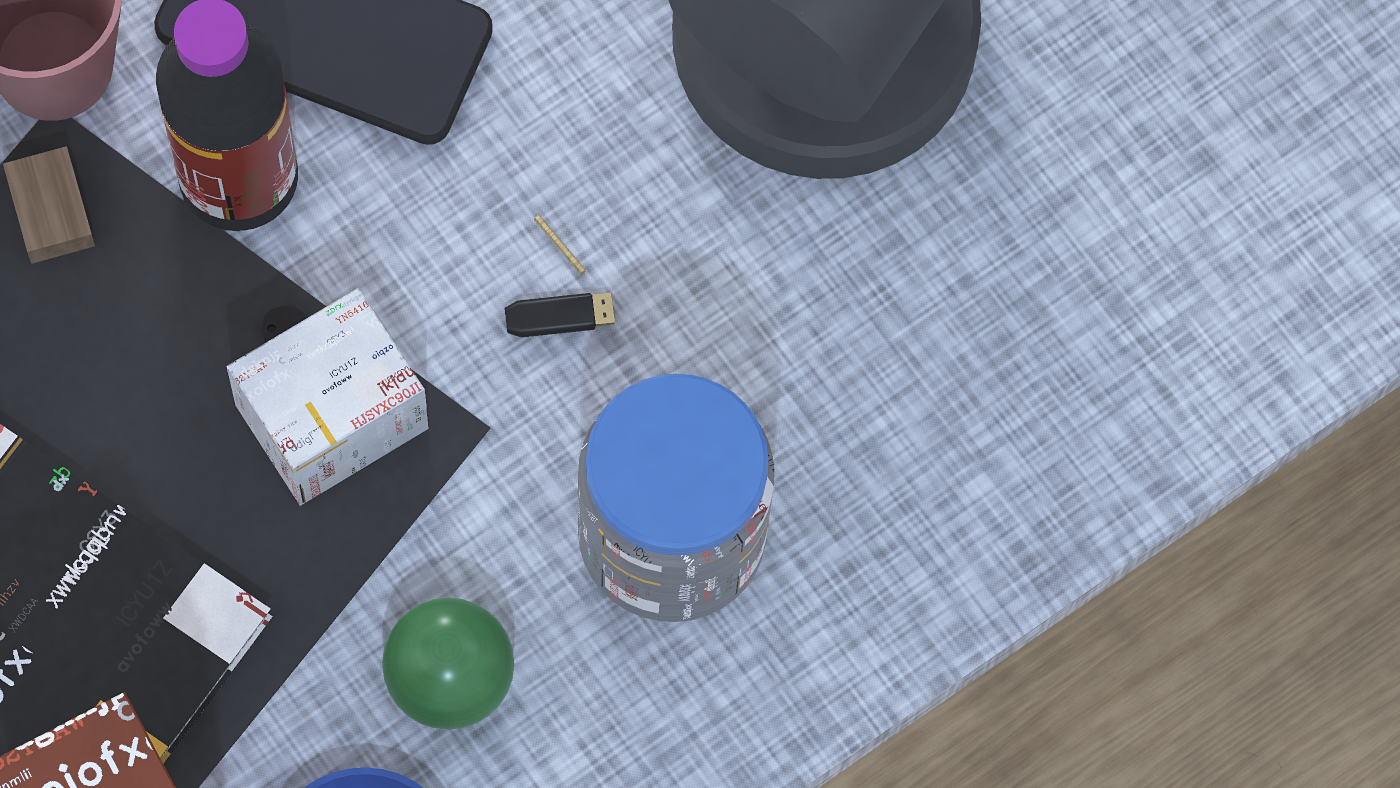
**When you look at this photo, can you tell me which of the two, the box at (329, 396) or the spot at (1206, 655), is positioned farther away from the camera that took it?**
spot at (1206, 655)

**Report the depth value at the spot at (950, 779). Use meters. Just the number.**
2.66

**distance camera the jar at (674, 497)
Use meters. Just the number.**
1.96

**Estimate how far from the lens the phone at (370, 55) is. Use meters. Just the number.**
2.13

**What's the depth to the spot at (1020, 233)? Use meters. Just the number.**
2.12

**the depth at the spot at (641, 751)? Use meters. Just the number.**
2.04

